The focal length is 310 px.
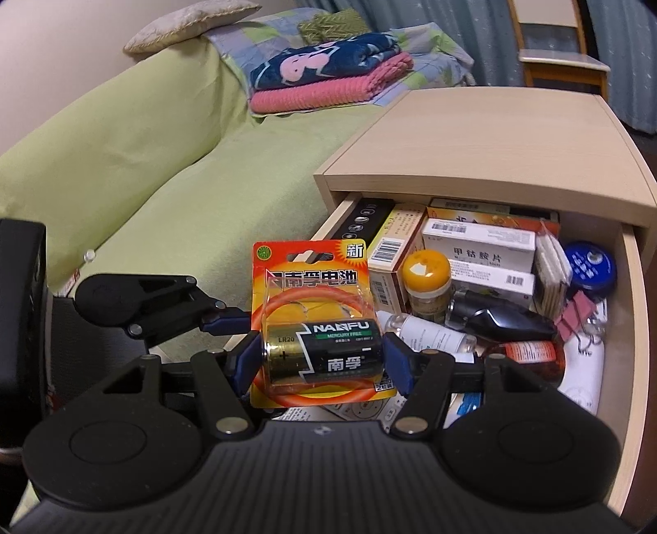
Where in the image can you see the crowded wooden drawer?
(632,329)

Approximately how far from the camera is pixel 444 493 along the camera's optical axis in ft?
0.12

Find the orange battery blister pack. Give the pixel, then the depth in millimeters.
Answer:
(316, 325), 136 millimeters

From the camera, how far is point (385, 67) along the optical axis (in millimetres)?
740

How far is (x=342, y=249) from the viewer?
7.28 inches

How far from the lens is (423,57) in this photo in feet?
3.33

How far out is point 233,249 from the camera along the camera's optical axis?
1.445 feet

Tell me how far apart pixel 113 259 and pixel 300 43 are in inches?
43.45

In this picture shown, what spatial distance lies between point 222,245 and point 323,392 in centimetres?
35.4

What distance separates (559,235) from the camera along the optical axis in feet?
0.73

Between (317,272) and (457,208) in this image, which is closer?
(317,272)

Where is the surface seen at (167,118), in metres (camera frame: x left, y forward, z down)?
(0.493, 0.779, -0.469)

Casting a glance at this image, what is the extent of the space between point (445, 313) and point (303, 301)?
0.522 feet

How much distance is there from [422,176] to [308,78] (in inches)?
28.40

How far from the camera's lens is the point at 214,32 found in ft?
2.60

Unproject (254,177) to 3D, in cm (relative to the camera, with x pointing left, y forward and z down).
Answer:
(13.4, 55.5, -17.4)

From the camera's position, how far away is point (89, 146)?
622mm

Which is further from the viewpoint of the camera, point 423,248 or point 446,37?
point 446,37
